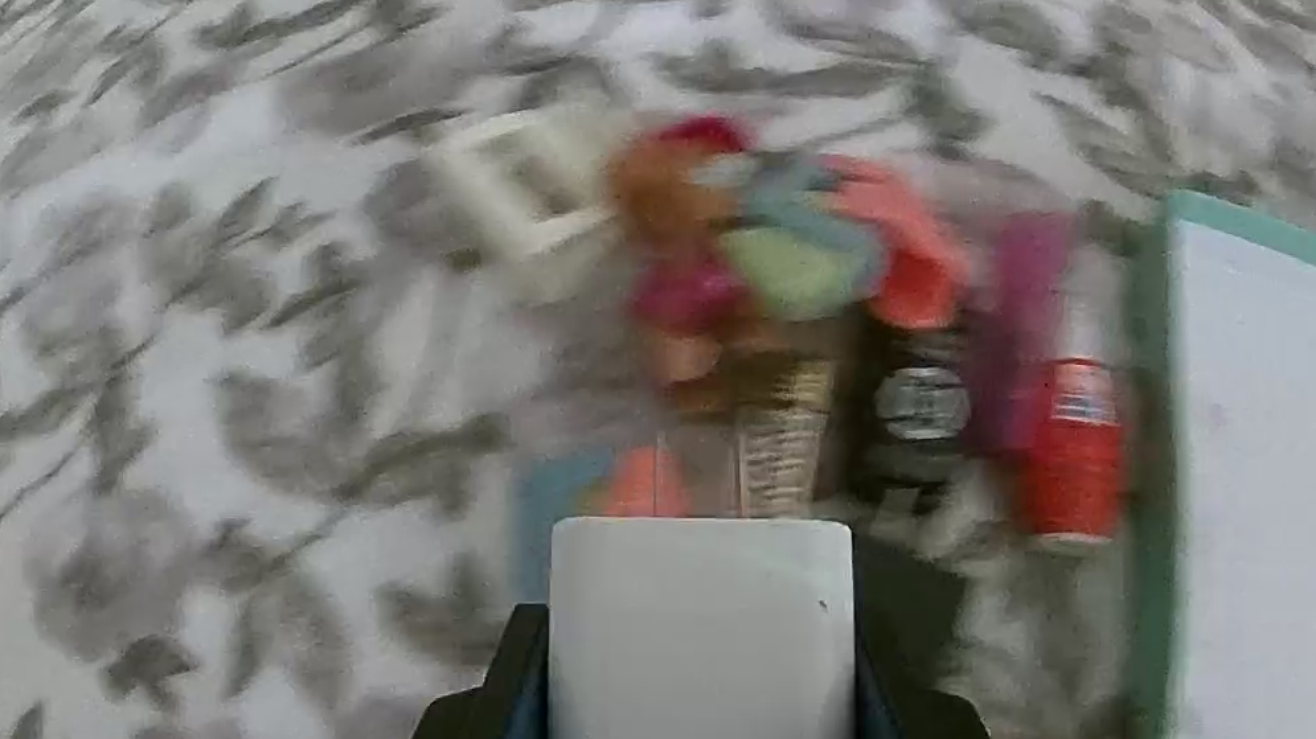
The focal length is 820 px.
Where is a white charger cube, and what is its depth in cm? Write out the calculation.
Pixel: (697, 641)
Endpoints: (548, 676), (853, 676)
Size in the image = 853 - 548 = 305 px
Actual size ≈ 4.0 cm
Distance = focal length * actual size / size in the image = 820 * 4.0 / 305 = 10.8 cm
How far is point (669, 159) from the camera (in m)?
0.202
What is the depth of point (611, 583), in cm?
10.4
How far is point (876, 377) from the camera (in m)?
0.196
